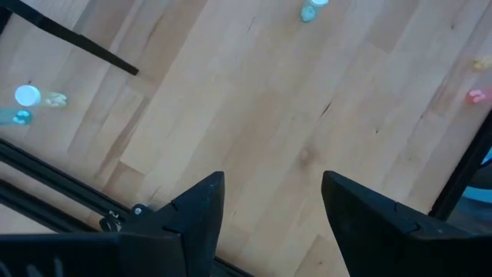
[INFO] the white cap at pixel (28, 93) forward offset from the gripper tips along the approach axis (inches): 8.5
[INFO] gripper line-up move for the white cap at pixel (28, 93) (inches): left by 11.4; up by 0.2
